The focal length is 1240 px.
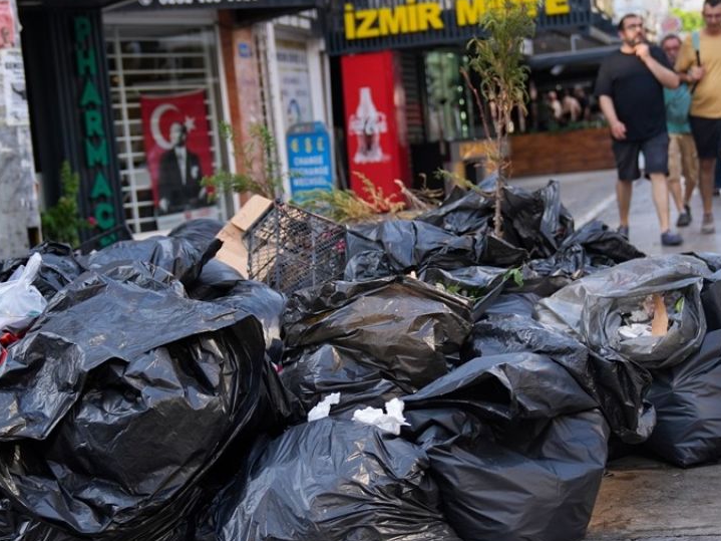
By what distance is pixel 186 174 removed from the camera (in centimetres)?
1526

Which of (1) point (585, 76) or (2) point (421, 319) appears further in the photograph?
(1) point (585, 76)

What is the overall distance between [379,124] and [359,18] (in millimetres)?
1647

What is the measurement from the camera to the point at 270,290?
5.09 metres

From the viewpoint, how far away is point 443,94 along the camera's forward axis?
24.9 meters

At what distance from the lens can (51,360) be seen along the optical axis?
363cm

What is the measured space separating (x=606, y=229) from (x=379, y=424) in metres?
2.71

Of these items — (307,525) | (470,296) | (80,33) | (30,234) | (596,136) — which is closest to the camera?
(307,525)

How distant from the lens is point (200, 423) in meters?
3.57

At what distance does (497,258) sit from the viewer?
19.2 ft

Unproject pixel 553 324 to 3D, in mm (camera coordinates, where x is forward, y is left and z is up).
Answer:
(4710, -722, -203)

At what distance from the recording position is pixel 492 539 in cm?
367

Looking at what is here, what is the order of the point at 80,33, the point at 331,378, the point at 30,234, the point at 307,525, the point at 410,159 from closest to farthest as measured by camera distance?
the point at 307,525, the point at 331,378, the point at 30,234, the point at 80,33, the point at 410,159

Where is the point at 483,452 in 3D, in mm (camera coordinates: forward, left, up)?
(3750, -369, -545)

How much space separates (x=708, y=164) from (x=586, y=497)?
23.1 ft

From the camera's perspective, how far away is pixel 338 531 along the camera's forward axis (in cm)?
351

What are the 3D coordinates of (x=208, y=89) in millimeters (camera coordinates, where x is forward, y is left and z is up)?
(15736, 1952, 2313)

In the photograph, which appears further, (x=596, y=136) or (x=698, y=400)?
(x=596, y=136)

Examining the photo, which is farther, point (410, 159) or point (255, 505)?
point (410, 159)

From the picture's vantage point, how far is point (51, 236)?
11.6m

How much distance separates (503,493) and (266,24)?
43.7 feet

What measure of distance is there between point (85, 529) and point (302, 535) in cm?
61

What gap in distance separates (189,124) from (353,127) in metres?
4.55
